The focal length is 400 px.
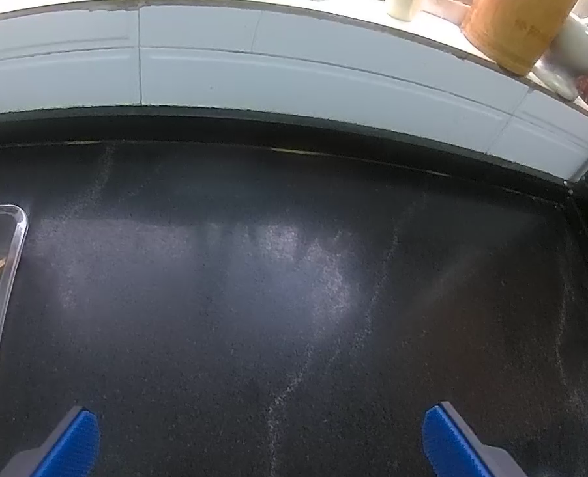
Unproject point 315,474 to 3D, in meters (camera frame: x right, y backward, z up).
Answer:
(0.020, -0.270, -0.180)

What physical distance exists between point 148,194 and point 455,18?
1.404 ft

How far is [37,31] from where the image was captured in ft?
1.006

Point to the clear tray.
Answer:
[8, 243]

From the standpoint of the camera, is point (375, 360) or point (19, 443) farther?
point (375, 360)

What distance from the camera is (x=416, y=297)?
0.394 meters

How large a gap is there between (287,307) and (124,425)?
0.172 metres

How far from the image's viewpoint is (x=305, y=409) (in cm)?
30.1

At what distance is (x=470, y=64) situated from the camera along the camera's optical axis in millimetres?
401

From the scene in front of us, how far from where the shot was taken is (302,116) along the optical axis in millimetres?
455

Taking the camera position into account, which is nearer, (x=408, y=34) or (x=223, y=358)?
(x=223, y=358)

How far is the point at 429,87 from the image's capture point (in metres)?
0.431

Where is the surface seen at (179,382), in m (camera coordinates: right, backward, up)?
(-0.089, -0.290, -0.111)

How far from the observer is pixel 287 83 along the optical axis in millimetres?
418

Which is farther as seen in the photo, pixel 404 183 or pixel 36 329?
pixel 404 183

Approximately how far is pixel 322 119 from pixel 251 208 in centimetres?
14.4

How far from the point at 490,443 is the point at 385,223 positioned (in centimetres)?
25.8

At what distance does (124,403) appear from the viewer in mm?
268
